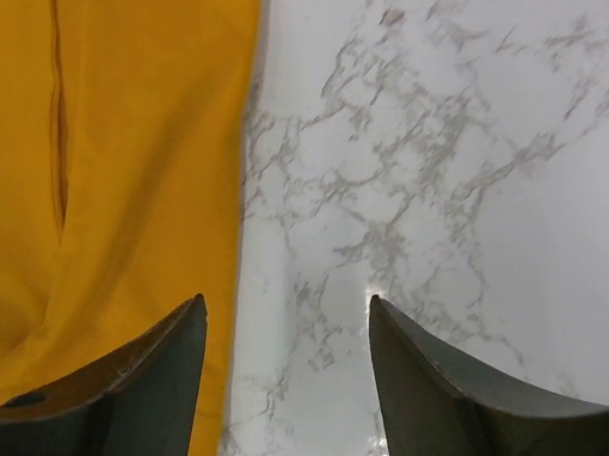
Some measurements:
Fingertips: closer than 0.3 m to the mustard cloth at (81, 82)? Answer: Yes
